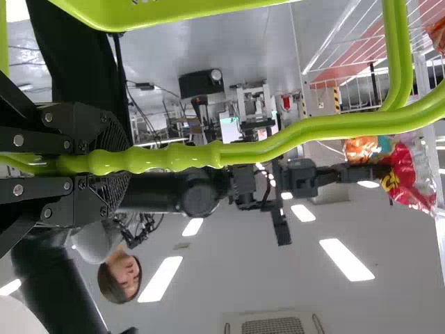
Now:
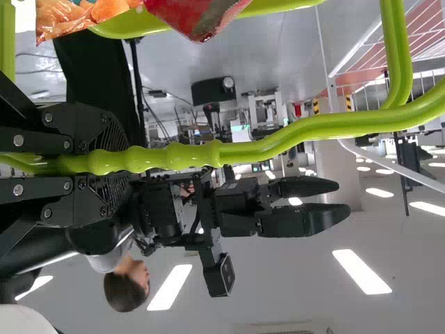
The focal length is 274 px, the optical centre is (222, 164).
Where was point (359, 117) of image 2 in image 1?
moved
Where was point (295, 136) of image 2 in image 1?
moved
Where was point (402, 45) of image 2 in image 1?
moved
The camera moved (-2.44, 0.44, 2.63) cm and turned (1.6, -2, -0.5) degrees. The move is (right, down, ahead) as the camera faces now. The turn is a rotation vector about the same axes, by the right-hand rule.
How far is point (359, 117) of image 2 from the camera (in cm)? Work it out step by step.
Match in image 1: it moved, so can't triangulate
Depth: about 14.4 cm
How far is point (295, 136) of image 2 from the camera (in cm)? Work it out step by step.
Match in image 1: it moved, so can't triangulate
Depth: about 15.4 cm
